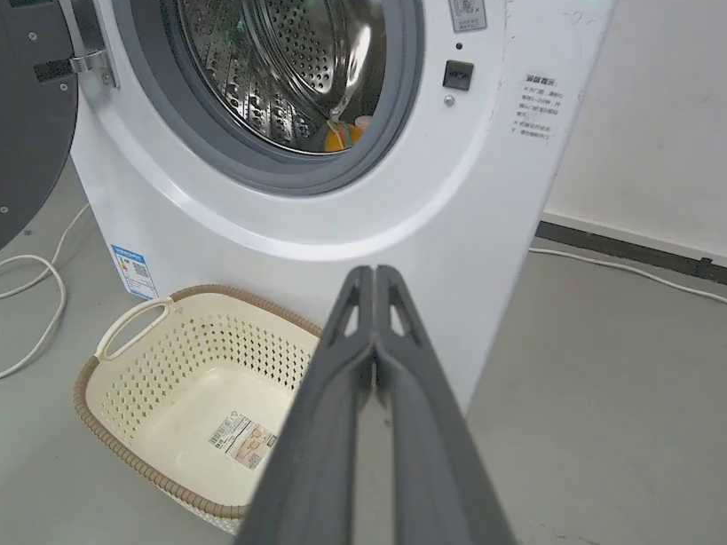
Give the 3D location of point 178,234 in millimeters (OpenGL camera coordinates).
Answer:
(-258, 53, -605)

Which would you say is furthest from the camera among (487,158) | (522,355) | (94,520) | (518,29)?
(522,355)

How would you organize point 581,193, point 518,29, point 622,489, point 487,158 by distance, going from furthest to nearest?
point 581,193
point 622,489
point 487,158
point 518,29

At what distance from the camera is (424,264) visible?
0.46m

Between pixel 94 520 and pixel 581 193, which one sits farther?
pixel 581 193

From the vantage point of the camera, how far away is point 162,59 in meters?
0.49

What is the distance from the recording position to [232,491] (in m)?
0.56

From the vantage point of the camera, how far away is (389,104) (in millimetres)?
387

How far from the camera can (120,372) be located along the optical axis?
555 millimetres

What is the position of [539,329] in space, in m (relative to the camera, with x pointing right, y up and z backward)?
(0.319, -0.104, -0.792)

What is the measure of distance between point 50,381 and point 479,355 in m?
0.64

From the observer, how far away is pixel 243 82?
0.75 metres

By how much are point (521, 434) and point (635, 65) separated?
0.64 metres

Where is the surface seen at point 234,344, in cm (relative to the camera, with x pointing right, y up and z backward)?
(-19.7, -11.1, -66.9)

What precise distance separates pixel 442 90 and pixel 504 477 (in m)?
0.51

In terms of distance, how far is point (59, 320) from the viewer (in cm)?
75.8

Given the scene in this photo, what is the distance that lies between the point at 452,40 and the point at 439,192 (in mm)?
135

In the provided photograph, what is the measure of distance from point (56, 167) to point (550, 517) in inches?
29.15

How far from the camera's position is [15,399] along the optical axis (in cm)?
64.1

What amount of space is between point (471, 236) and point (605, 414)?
445 millimetres

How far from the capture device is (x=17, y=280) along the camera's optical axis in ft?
2.72

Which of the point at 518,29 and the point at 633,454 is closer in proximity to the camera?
the point at 518,29

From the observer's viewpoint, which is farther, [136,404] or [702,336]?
[702,336]
